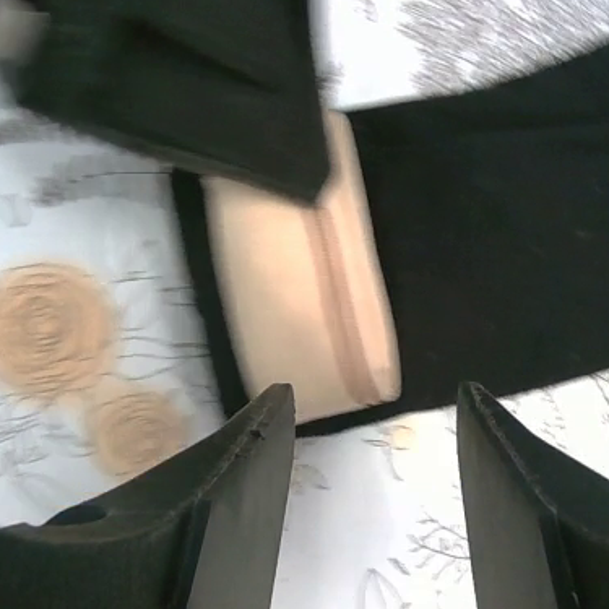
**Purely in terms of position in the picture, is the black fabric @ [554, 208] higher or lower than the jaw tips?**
higher

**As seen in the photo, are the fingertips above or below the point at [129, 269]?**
below

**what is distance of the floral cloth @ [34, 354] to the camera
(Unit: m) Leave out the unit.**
0.186

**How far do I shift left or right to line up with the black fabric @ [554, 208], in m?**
0.060 right

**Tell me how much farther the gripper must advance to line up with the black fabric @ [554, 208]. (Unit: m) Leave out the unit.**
0.085

